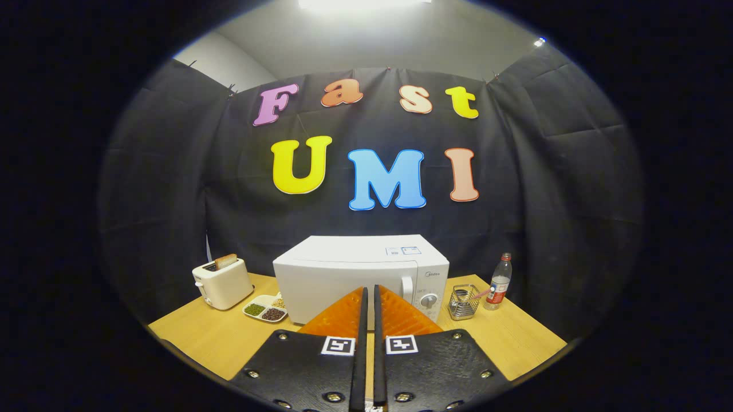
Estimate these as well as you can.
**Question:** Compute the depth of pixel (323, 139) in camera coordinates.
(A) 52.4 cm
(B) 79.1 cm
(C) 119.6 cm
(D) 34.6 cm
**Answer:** (B) 79.1 cm

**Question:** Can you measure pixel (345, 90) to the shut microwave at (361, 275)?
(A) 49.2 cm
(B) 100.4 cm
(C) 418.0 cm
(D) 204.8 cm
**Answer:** (B) 100.4 cm

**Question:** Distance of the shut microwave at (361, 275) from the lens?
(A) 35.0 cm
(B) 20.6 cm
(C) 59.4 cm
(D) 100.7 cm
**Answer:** (A) 35.0 cm

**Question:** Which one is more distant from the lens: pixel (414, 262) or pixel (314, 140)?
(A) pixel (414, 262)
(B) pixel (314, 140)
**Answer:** (B) pixel (314, 140)

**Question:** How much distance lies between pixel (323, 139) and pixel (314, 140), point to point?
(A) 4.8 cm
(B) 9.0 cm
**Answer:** (A) 4.8 cm

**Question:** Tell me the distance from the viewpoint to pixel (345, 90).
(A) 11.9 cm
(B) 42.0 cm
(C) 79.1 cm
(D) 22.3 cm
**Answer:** (C) 79.1 cm

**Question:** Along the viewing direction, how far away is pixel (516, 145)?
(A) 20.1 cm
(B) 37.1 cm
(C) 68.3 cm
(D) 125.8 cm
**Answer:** (C) 68.3 cm

